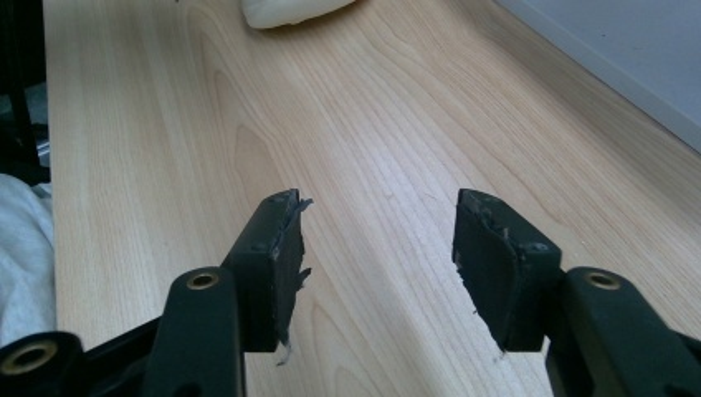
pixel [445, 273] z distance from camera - 17.5 centimetres
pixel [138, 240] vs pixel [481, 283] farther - pixel [138, 240]
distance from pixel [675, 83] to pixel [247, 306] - 25.1 centimetres
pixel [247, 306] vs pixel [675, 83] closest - pixel [247, 306]
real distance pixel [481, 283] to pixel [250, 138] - 18.1 centimetres
